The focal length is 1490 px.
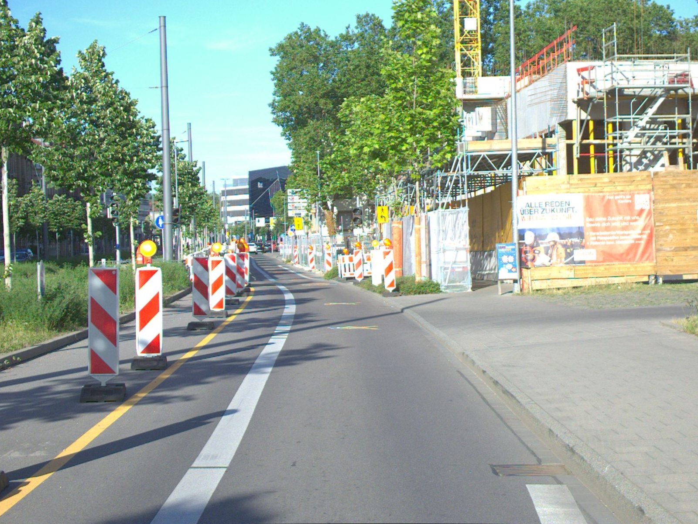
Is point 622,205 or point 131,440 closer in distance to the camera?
point 131,440

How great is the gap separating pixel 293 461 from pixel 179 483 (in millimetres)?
1202

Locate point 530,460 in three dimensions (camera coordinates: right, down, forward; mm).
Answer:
(1318, 1426, 10827)

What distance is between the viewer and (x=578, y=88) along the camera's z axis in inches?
2096

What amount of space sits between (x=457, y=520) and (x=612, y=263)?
2814cm

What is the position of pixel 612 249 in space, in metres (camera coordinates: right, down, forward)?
(6.37, -0.31, 35.99)

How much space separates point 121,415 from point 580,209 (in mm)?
23888

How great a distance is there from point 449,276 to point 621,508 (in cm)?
3367

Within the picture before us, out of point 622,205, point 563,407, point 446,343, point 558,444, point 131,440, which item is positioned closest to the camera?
point 558,444

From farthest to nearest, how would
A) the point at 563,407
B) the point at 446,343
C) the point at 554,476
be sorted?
the point at 446,343
the point at 563,407
the point at 554,476

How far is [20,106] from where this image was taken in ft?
85.3

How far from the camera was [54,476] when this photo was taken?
394 inches

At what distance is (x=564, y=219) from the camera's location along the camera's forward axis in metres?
36.1

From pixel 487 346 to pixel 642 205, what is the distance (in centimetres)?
1627

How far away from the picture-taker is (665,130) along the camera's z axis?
175ft

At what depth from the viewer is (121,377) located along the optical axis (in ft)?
47.8

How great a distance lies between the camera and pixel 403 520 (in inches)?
335

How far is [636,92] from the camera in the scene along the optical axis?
167ft

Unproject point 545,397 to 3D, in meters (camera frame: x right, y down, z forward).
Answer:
(1.79, 1.23, 13.66)

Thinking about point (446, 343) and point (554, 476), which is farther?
point (446, 343)

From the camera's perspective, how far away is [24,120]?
24755mm

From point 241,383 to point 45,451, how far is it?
17.6ft

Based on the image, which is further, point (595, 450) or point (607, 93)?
point (607, 93)
